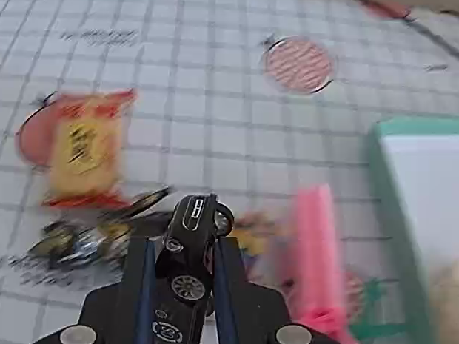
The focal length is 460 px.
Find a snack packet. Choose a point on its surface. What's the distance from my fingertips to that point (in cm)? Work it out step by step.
Where the fingertips would meet: pixel (177, 253), depth ~ 13.1 cm
Snack packet: pixel (87, 142), depth ~ 28.0 cm
Ahead = object depth - fingertip depth = 28.0 - 13.1 = 14.9 cm
Right of the fingertips ~ -5.6 cm
Down from the fingertips ~ -3.0 cm
Distance = sqrt(ahead**2 + right**2 + down**2) = sqrt(14.9**2 + (-5.6)**2 + (-3.0)**2) = 16.2 cm
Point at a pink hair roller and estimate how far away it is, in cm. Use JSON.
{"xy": [317, 299], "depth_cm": 21.6}
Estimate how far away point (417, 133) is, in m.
0.301
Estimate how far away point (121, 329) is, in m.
0.083
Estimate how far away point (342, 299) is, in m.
0.217
